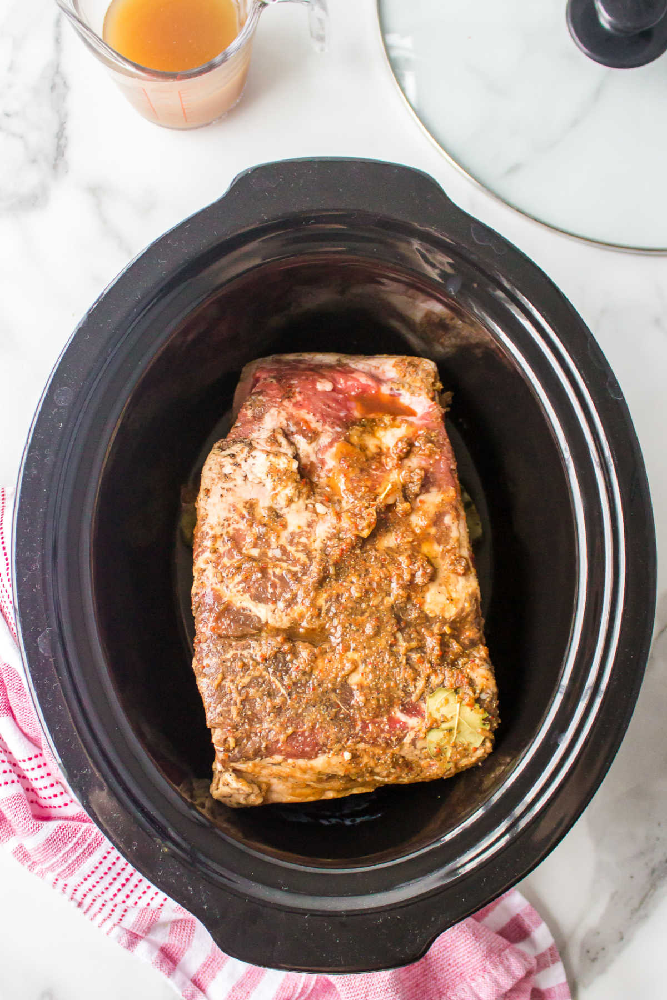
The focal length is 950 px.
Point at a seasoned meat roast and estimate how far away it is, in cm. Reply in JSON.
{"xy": [336, 586], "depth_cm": 42.2}
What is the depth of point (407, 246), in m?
0.41
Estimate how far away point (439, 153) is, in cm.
50.1
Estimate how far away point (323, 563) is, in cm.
42.0
